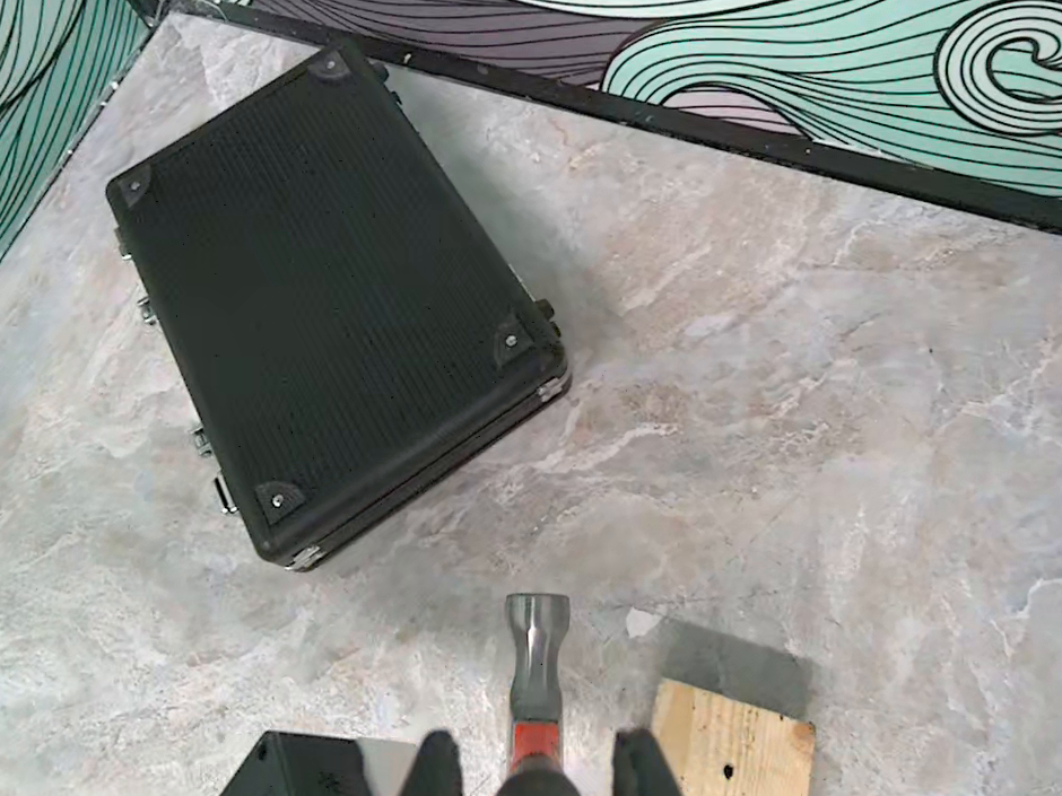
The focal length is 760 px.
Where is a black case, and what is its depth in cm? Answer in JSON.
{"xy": [366, 346], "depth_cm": 46.9}
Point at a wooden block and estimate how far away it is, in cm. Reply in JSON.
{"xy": [736, 751], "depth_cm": 37.5}
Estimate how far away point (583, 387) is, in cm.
50.2
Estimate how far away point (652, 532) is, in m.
0.46
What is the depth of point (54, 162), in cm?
70.5
